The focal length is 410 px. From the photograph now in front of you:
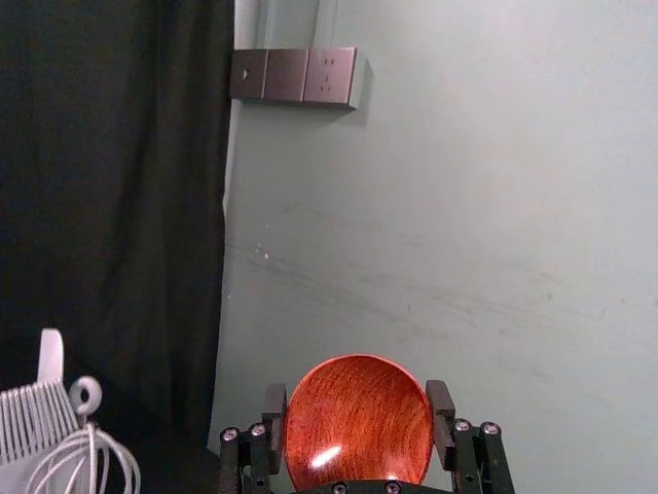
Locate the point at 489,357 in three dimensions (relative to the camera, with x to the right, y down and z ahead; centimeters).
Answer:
(24.6, 16.7, 61.4)

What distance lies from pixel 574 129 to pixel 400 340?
405 millimetres

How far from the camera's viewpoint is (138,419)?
1.813 feet

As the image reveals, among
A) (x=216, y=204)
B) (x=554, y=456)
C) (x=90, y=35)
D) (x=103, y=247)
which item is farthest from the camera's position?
(x=216, y=204)

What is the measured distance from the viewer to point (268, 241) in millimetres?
813

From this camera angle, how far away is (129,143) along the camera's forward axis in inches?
28.53

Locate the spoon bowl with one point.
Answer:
(357, 423)

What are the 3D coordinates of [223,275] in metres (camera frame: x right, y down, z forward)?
(-0.229, 0.060, 0.887)

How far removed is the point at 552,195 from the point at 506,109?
136mm

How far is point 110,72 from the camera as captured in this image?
67.3cm

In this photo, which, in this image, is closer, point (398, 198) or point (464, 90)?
point (464, 90)

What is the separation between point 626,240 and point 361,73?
0.45 metres

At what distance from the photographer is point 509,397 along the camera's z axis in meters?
0.60

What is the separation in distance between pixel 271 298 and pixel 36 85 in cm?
52.6

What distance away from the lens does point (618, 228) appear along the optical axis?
516 millimetres

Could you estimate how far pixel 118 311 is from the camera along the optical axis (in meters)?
0.80

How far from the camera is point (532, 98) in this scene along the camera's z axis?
55.1 centimetres

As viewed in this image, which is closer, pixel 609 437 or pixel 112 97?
pixel 609 437
